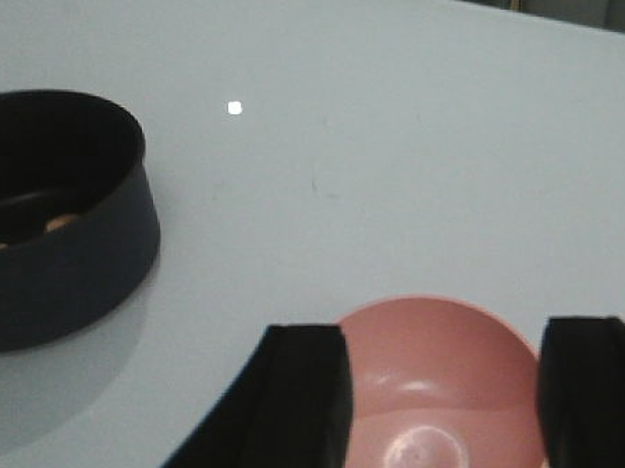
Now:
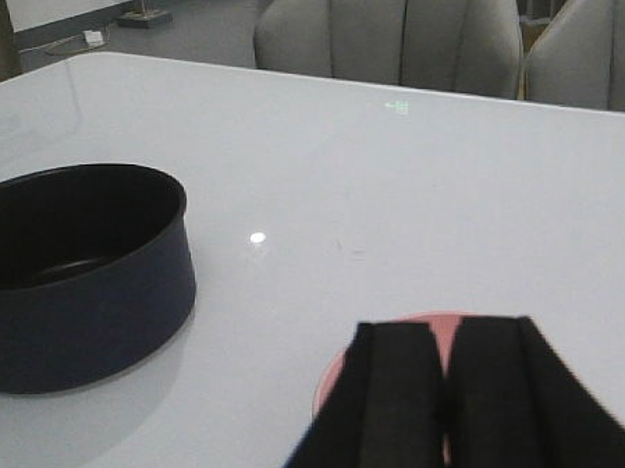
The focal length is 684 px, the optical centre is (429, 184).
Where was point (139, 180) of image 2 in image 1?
[93, 113]
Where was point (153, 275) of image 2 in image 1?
[111, 234]
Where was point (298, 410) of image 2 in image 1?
hidden
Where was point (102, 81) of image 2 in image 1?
out of view
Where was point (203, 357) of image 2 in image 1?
[168, 313]
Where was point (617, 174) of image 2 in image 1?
[612, 111]
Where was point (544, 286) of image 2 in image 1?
[528, 244]
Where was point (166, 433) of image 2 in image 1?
[129, 403]
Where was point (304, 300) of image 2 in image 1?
[276, 249]
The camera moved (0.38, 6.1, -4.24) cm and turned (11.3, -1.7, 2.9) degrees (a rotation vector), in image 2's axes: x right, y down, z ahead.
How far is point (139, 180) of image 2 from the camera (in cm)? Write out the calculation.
Same point in image 1: (93, 113)
Lens distortion: small
Corrected for the turn = (93, 113) rotated by (-11.3, 1.7, -2.9) degrees = (118, 265)
Shift in y = 265 - 180 = 85 px
Pixels from centre = 265 - 184 = 81 px
Depth = (focal length · move down - pixels from centre · move ahead) / shift = (684 · 6.1 - 81 · (-4.24)) / 85 = (4172.4 - (-343.44)) / 85 = 4515.84 / 85 = 53.1 cm
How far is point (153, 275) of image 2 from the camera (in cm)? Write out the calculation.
Same point in image 1: (111, 234)
Lens distortion: small
Corrected for the turn = (111, 234) rotated by (-11.3, 1.7, -2.9) degrees = (131, 388)
Shift in y = 388 - 275 = 113 px
Pixels from centre = 388 - 184 = 204 px
Depth = (focal length · move down - pixels from centre · move ahead) / shift = (684 · 6.1 - 204 · (-4.24)) / 113 = (4172.4 - (-864.96)) / 113 = 5037.36 / 113 = 44.6 cm
